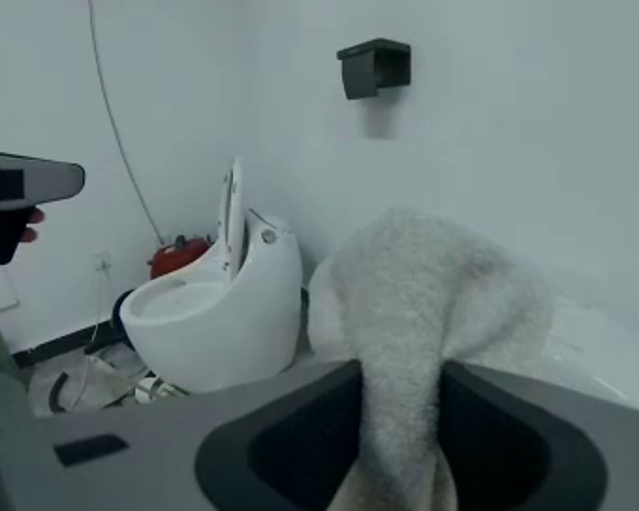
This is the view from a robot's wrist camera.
1. Assess if the spot at column 530, row 213 is at a larger distance from the camera than the spot at column 373, row 170.
Nope
2. So is the spot at column 211, row 286 further from the camera than 90 centimeters, would you say?
Yep
3. I want to know how far the spot at column 576, row 6 is from the spot at column 299, row 265.
104.1 centimeters
4. Tell me the distance between the camera and the spot at column 354, row 183.
89.8 centimeters
5. I want to know how far the spot at column 583, row 340 is from the camera.
22.7 centimeters
6. Depth to the spot at column 299, row 265, please.
104.5 centimeters
7. Depth of the spot at column 576, row 6 from the viewer?
23.5 centimeters
